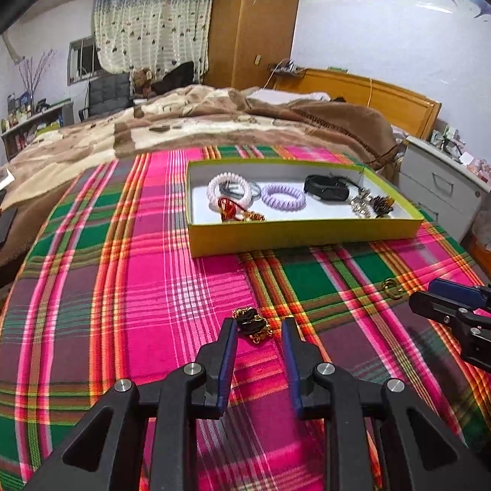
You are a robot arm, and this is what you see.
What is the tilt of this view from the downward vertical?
49°
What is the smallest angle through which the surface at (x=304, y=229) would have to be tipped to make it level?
86°
